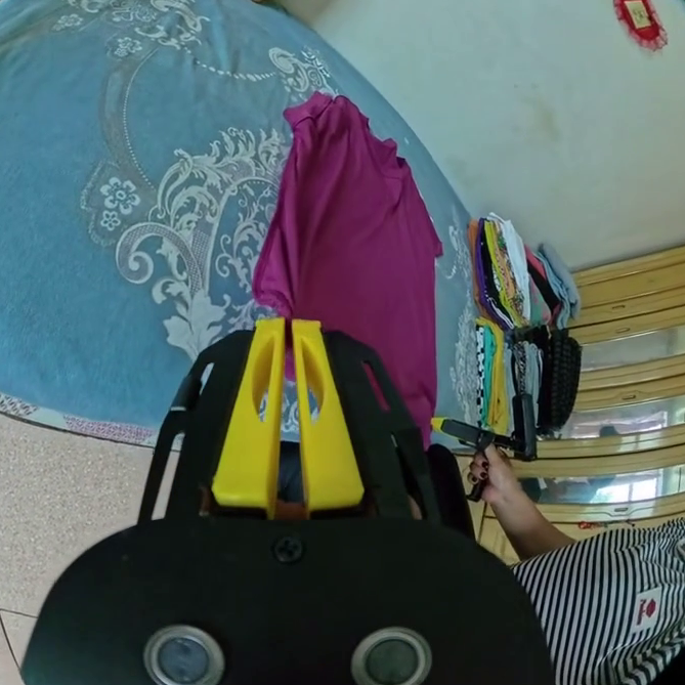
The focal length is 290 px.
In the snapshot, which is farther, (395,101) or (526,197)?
(526,197)

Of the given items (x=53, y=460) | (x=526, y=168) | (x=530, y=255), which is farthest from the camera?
(x=530, y=255)

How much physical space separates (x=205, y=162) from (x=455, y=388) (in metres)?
1.313

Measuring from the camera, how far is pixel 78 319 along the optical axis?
0.956ft

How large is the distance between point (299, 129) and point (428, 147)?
1.363m

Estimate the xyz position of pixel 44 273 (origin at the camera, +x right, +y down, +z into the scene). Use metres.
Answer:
(-0.411, -0.096, 0.252)

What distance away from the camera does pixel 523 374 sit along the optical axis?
6.665 ft

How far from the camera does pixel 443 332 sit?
127.9 cm

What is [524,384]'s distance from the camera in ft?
6.550

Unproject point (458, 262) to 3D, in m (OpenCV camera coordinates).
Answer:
(0.703, -0.464, 1.637)

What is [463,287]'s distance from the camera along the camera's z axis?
163.4 cm

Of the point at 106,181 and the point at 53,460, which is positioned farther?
the point at 53,460

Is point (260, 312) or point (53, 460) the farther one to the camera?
point (53, 460)

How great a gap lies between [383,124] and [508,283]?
119.6cm

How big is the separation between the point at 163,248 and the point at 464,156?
2015 millimetres

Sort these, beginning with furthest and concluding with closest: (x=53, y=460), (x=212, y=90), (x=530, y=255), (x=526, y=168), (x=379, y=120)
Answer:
(x=530, y=255), (x=526, y=168), (x=379, y=120), (x=53, y=460), (x=212, y=90)

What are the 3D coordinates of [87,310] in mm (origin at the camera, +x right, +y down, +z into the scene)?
(-359, -44, 302)

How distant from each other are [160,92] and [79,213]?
1.188ft

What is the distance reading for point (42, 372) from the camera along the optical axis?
9.73 inches

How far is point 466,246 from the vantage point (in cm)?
187.2

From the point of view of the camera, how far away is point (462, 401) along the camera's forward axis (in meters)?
1.391

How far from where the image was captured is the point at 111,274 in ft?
1.091

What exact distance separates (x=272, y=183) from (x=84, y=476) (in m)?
1.427
